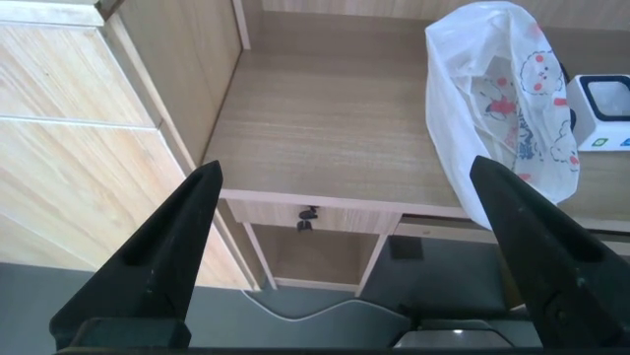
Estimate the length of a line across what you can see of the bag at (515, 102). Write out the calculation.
Real span ≈ 20.0 cm
Opposite edges: (430, 134), (564, 84)
Span in pixels = √((564 - 430)² + (134 - 84)²) = 143 px
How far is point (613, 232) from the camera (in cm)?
51.6
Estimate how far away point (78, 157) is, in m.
0.454
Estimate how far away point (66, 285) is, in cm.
112.3
